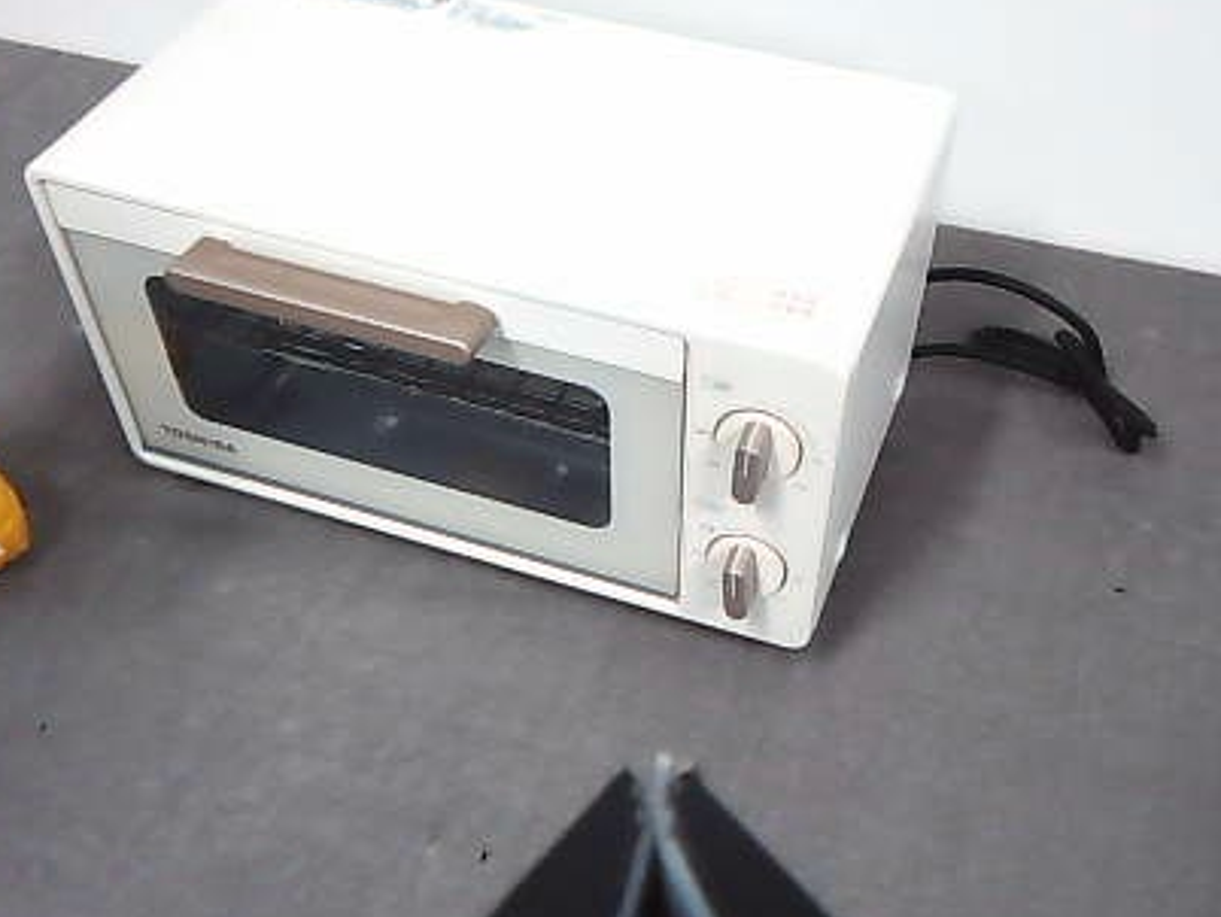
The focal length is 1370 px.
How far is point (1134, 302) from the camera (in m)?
0.877
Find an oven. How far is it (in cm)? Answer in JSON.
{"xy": [487, 271], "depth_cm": 54.0}
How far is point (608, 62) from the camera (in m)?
0.648
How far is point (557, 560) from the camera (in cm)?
66.4
